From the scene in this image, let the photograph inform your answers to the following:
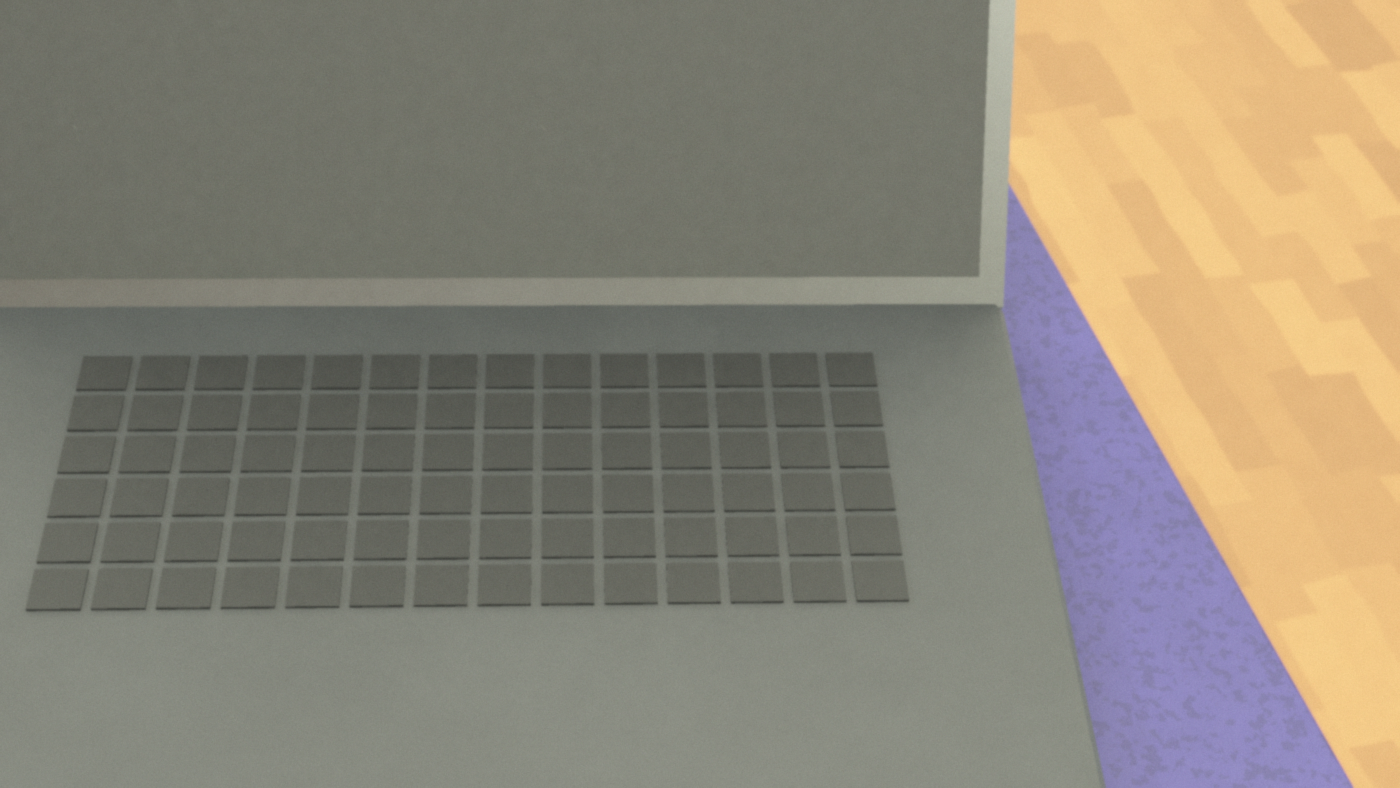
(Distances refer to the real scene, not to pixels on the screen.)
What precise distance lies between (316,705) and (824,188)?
25.3cm

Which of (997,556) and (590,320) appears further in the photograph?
(590,320)

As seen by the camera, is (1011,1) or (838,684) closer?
(838,684)

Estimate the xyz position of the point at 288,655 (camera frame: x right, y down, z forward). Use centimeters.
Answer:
(-12.0, 7.6, 65.8)

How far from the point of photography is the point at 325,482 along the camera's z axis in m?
0.708

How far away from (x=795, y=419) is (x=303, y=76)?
0.655 feet

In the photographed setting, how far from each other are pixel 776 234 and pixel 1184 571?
17.9cm

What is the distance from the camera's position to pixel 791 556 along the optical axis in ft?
2.274

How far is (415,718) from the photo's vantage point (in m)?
0.643

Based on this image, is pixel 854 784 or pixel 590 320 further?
pixel 590 320

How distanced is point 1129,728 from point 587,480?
0.184 metres

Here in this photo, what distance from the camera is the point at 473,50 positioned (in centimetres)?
75.2

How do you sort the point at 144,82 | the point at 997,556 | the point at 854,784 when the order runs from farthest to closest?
the point at 144,82, the point at 997,556, the point at 854,784

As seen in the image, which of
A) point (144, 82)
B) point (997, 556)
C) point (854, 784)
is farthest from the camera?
point (144, 82)

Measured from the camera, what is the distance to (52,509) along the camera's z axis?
696 millimetres

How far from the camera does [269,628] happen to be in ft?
2.182

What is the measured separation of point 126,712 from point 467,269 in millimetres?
203

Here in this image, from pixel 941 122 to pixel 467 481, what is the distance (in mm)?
204

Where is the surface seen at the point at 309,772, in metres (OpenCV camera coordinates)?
(-0.109, 0.105, 0.628)

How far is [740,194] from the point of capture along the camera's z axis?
768 millimetres

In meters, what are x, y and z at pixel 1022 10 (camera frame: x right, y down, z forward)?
(0.362, -0.430, 2.527)

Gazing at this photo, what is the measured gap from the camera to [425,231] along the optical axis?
766mm

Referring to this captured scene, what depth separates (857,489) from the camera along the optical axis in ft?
2.342
